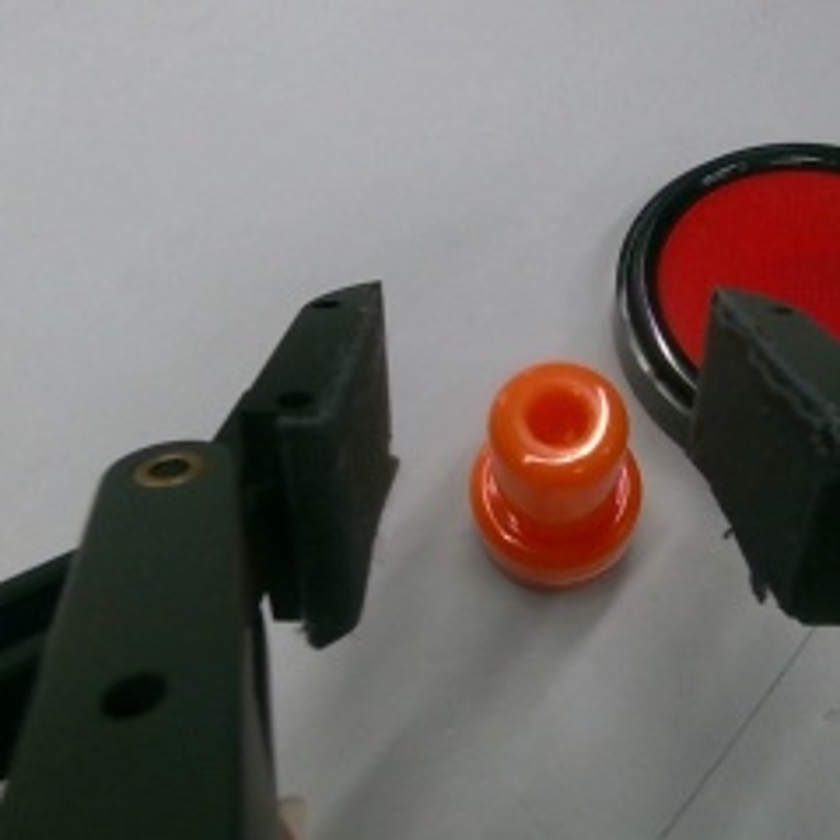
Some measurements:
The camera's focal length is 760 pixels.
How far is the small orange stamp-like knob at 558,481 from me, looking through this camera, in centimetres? 9.4 centimetres
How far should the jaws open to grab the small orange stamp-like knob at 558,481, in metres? 0.025 metres
